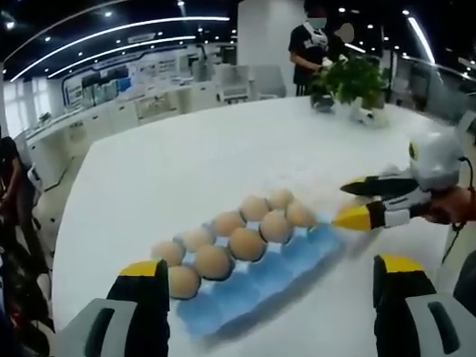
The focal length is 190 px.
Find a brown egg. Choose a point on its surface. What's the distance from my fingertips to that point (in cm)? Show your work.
Where the fingertips would meet: pixel (263, 244), depth ~ 12.4 cm
Brown egg: pixel (247, 244), depth ~ 22.3 cm
Ahead = object depth - fingertip depth = 22.3 - 12.4 = 9.9 cm
Right of the fingertips ~ -2.2 cm
Down from the fingertips ~ 4.0 cm
Straight-line distance = sqrt(ahead**2 + right**2 + down**2) = sqrt(9.9**2 + (-2.2)**2 + 4.0**2) = 10.9 cm
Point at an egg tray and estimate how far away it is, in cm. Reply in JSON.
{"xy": [220, 300], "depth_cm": 17.3}
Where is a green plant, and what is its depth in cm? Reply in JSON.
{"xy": [349, 79], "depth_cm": 76.1}
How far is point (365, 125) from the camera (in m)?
0.84
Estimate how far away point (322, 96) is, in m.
1.01
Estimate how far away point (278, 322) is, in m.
0.17
